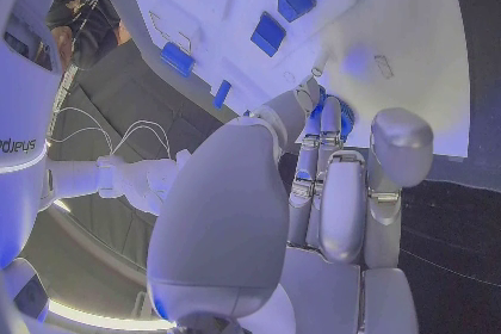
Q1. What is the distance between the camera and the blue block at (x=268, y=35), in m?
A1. The camera is separated from the blue block at (x=268, y=35) by 0.111 m.

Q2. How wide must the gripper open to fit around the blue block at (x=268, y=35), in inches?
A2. The blue block at (x=268, y=35) is approximately 0.8 in in width.

